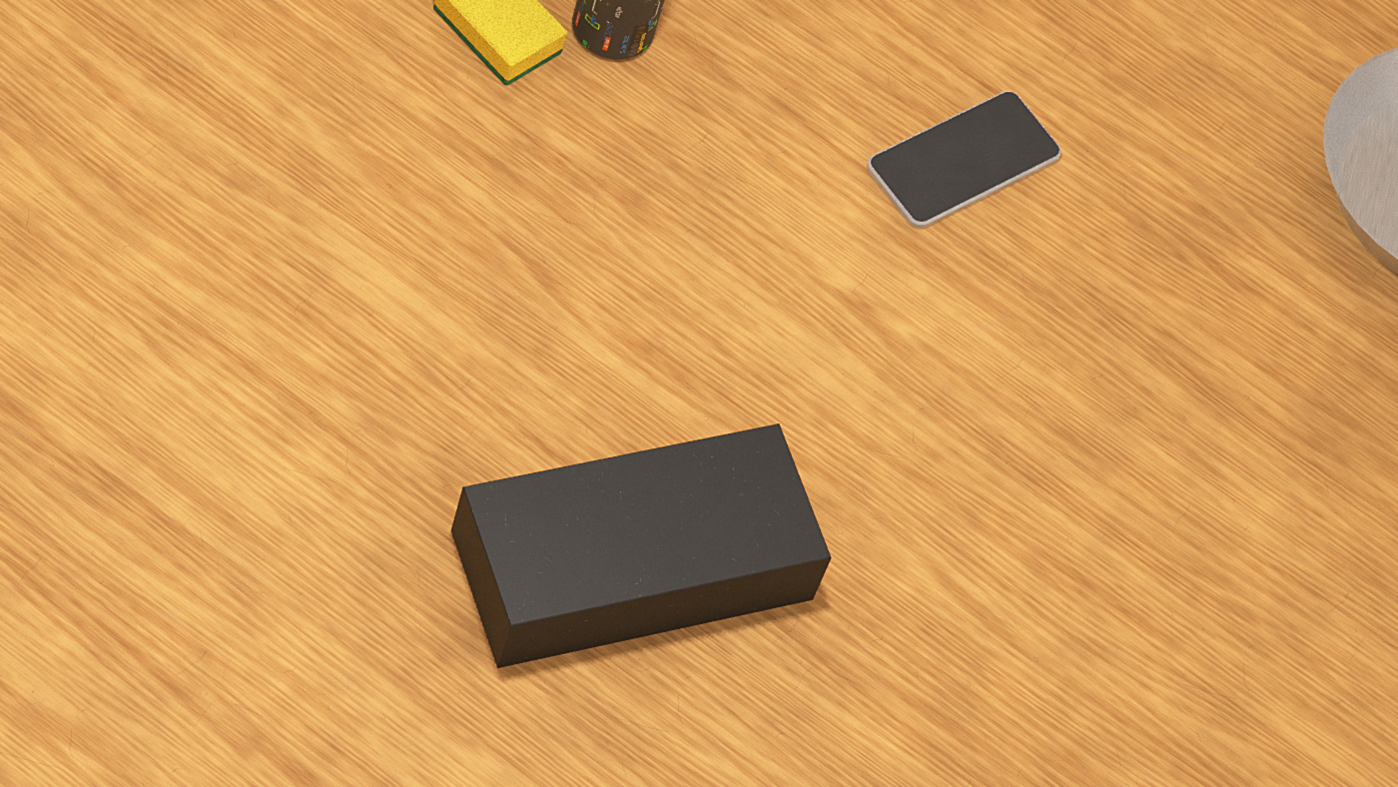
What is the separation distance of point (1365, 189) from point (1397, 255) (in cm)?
6.5

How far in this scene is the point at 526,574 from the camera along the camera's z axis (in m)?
2.77

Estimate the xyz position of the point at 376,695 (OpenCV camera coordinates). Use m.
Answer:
(-0.227, 0.213, 2.772)

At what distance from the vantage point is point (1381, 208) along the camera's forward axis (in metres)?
3.16

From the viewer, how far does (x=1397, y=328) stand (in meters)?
3.11

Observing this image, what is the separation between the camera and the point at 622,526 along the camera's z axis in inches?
110.39

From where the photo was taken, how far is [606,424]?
2924 mm

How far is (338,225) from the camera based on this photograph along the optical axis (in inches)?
116.98

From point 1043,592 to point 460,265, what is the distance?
0.50 metres

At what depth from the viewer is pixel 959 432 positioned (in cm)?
297.8

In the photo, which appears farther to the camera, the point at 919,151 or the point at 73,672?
the point at 919,151

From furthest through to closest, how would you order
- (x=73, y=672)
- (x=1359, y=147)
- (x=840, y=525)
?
(x=1359, y=147)
(x=840, y=525)
(x=73, y=672)

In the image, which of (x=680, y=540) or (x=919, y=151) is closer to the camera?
(x=680, y=540)

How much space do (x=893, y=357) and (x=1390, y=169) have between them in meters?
0.47

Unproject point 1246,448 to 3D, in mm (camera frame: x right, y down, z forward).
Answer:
(420, 43, 3020)

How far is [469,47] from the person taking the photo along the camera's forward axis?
307.8 centimetres

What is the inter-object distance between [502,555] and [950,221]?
51.7cm
